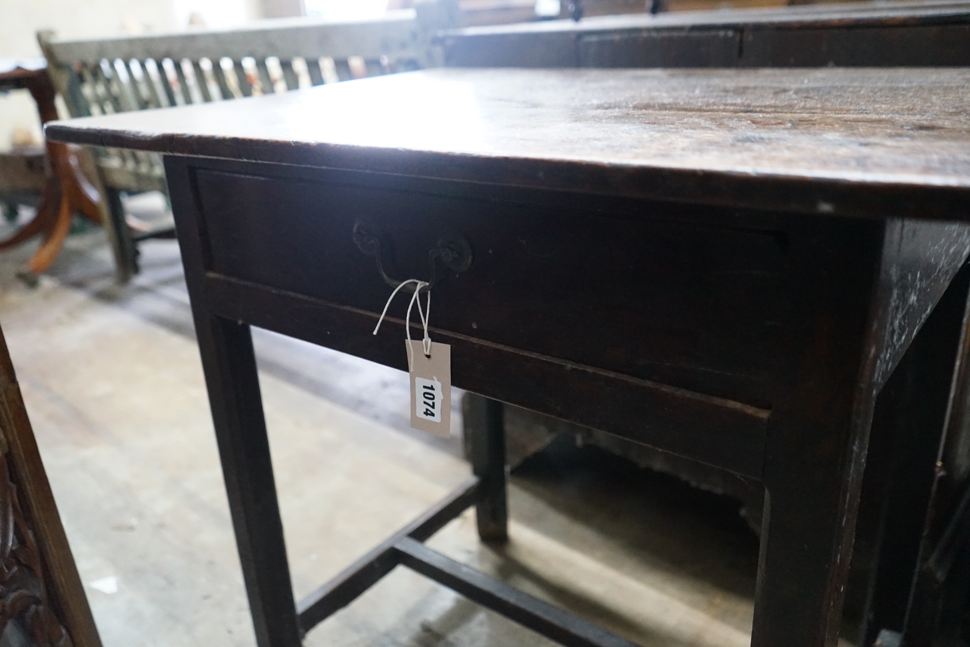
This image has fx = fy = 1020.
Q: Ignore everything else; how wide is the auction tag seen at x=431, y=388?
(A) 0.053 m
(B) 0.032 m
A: B
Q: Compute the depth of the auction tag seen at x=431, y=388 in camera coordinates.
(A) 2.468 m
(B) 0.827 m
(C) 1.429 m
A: B
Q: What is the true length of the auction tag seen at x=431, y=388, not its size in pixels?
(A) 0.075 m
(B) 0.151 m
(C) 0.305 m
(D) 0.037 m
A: A
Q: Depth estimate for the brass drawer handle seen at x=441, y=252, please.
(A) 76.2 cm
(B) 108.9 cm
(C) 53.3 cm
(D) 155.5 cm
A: A
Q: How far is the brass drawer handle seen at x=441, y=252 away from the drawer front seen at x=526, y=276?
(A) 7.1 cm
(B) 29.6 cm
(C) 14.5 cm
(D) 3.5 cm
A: A
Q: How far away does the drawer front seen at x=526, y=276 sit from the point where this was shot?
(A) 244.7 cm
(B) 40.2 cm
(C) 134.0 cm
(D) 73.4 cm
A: D
